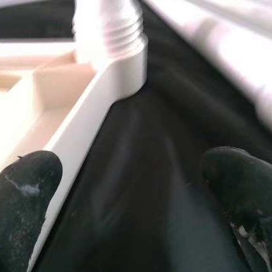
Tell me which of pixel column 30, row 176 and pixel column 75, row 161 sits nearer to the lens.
Pixel column 30, row 176.
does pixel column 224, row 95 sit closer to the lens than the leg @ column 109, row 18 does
No.
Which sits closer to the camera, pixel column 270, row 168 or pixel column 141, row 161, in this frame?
Pixel column 270, row 168.
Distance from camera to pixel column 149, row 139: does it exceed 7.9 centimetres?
Yes.
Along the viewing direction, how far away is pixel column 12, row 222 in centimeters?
6.1 centimetres.
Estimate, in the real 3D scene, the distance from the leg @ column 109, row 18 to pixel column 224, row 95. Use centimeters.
10.6 centimetres.
